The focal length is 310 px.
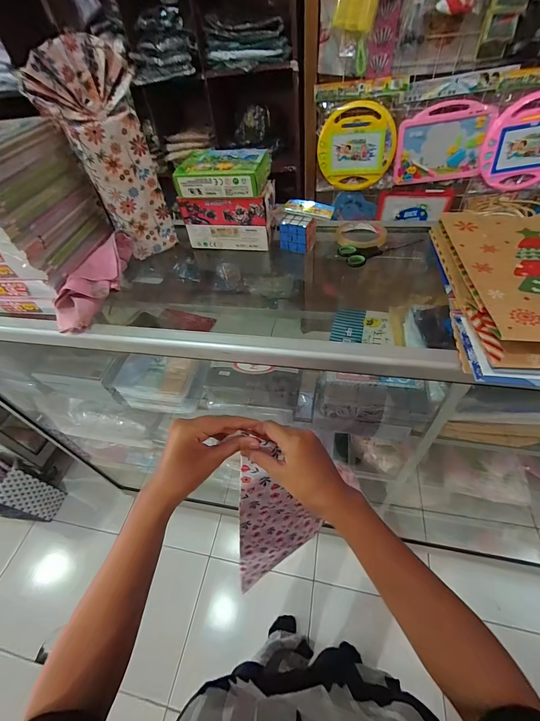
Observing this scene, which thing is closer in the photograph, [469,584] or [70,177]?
[70,177]

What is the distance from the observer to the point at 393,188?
4.035 ft

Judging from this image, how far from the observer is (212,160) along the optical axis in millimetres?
535

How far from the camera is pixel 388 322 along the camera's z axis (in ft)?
2.395

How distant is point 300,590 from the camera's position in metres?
1.105

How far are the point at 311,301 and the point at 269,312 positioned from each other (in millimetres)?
321

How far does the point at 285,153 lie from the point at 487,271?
4.096 feet

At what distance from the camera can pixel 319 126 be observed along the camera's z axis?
3.761 ft

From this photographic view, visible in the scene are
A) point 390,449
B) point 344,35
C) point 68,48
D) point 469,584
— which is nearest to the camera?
point 68,48

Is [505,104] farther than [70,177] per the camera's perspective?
Yes

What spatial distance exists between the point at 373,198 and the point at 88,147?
3.711 ft

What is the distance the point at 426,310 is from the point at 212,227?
18.59 inches

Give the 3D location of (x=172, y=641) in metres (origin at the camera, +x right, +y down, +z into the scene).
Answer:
(-0.319, 0.916, 1.002)

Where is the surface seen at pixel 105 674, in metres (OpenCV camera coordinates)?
(-0.151, 0.287, 0.282)

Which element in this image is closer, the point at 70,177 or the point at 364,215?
the point at 70,177

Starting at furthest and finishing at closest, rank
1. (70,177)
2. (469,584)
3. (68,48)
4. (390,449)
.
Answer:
1. (469,584)
2. (390,449)
3. (70,177)
4. (68,48)

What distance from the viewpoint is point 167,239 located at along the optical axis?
628mm

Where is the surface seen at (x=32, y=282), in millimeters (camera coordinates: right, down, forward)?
(-377, -124, 487)

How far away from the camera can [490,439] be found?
554 mm

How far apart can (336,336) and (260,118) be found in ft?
3.710

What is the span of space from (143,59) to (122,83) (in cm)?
100.9

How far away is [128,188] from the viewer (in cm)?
52.7

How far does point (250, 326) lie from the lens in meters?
2.061
